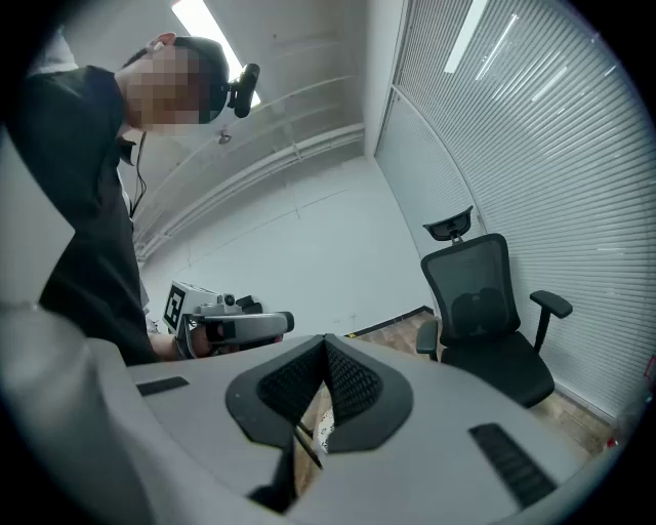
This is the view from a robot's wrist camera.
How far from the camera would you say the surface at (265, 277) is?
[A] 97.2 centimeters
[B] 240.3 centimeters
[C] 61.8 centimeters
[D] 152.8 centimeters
[B] 240.3 centimeters
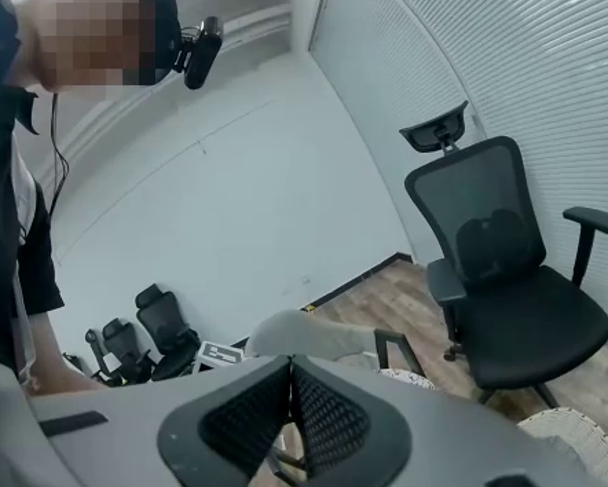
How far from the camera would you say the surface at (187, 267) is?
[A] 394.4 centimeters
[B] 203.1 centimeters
[B] 203.1 centimeters
